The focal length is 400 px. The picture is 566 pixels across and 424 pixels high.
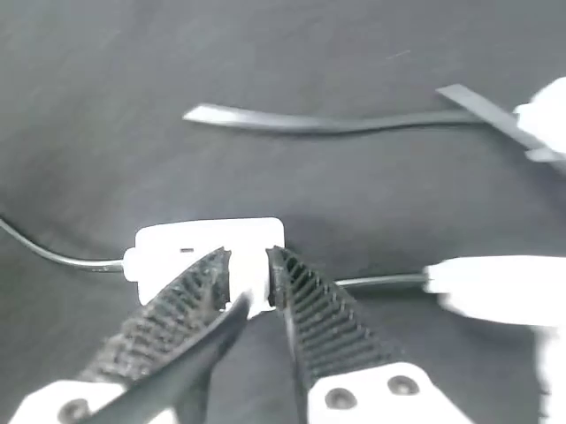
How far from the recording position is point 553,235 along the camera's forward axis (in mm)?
151

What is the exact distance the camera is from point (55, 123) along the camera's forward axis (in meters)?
0.172

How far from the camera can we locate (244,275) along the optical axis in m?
0.123

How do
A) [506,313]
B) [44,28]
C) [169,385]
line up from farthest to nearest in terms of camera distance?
[44,28]
[506,313]
[169,385]

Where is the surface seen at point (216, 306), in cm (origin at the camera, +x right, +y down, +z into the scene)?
(-1.6, 2.6, 10.6)

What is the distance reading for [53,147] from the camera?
17.1 cm

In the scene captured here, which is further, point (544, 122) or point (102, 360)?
point (544, 122)

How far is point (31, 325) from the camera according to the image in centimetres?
16.4

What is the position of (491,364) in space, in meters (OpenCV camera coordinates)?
(0.079, 0.059, 0.149)

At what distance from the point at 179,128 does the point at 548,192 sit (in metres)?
0.147

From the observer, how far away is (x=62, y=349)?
6.39 inches

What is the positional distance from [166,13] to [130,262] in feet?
0.351

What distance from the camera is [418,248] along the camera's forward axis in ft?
0.509

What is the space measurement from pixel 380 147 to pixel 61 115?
135 millimetres

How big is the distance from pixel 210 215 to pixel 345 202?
55 mm

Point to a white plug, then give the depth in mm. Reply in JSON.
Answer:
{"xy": [172, 247], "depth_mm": 142}

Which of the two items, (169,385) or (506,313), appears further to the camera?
(506,313)

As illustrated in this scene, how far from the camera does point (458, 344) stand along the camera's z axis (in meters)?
0.151
